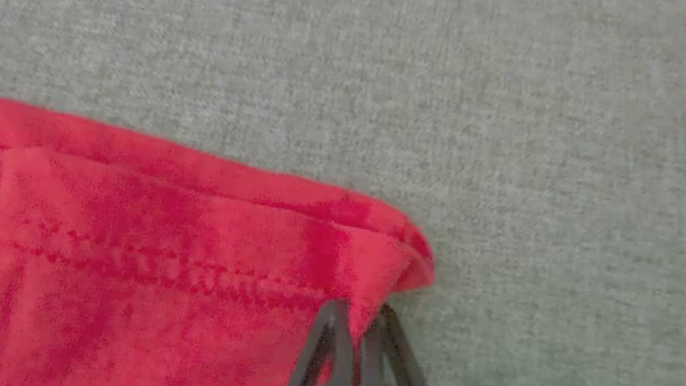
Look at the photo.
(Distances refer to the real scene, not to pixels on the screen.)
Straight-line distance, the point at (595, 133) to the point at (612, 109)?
0.009 m.
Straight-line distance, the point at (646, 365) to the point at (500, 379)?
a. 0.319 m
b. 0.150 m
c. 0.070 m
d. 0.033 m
d
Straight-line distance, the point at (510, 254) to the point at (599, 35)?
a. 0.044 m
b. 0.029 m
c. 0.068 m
c
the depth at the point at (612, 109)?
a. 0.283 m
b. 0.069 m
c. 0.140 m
c
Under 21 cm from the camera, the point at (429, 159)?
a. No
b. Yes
b
